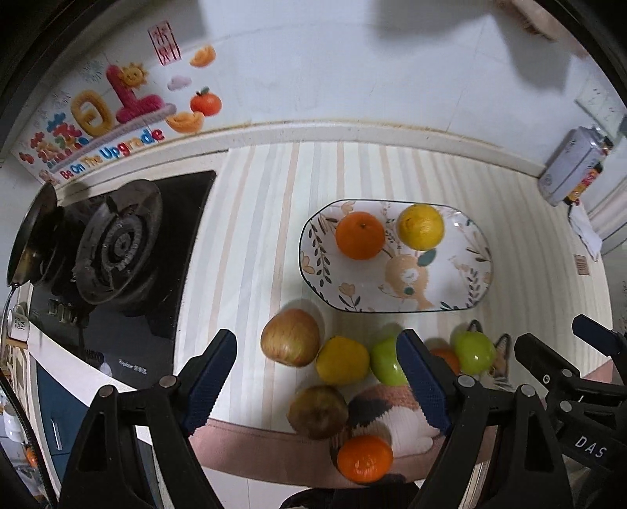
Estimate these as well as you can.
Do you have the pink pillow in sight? No.
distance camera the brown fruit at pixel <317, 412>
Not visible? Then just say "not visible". ~8.2 in.
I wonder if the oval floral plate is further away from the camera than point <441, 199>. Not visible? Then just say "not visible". No.
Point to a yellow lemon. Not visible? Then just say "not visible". <421, 227>
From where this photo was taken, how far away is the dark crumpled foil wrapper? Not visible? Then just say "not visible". not visible
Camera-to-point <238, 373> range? ~10.9 in.
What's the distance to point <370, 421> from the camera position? ~9.7 in.
